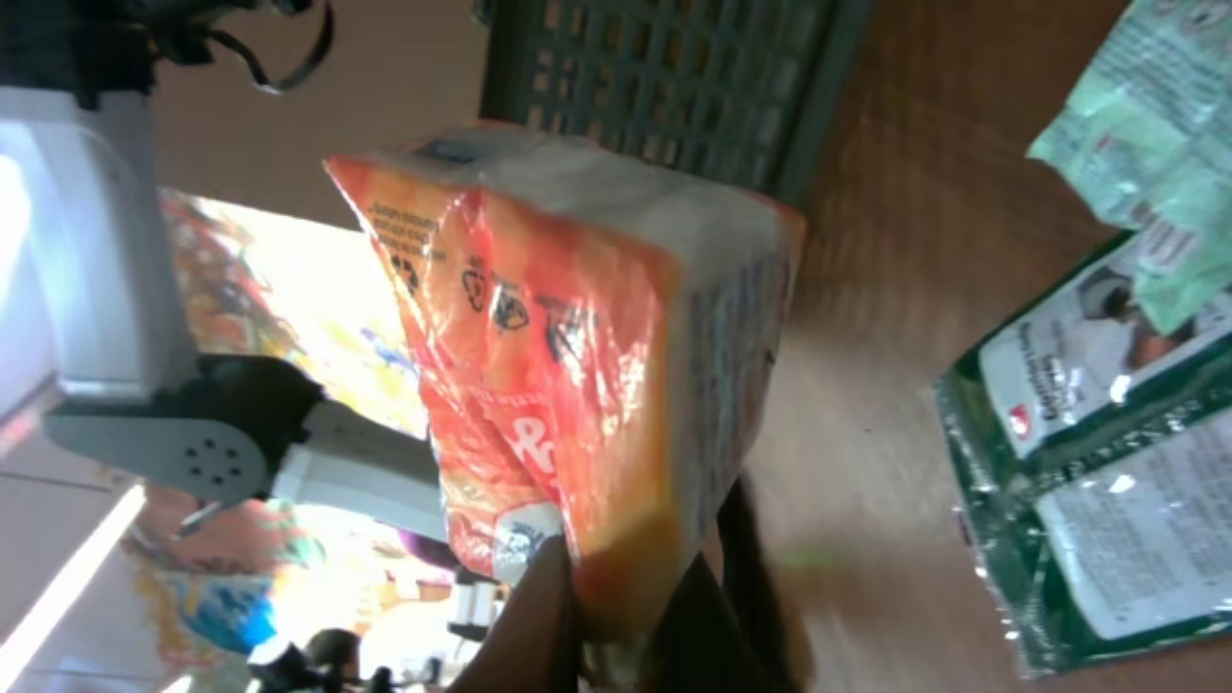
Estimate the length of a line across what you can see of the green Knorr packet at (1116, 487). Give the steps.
Actual span ~ 14.0 cm
Endpoints: (1068, 278), (1153, 648)
Apparent span = sqrt((1153 - 1068)**2 + (648 - 278)**2) = 380 px
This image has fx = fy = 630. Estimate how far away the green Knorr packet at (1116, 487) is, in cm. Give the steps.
Depth = focal length * actual span / apparent span = 630 * 14.0 / 380 = 23.2 cm
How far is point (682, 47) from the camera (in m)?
0.452
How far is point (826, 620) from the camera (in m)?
0.391
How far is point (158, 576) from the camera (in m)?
3.681
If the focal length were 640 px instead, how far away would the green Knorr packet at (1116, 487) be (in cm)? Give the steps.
Depth = focal length * actual span / apparent span = 640 * 14.0 / 380 = 23.6 cm
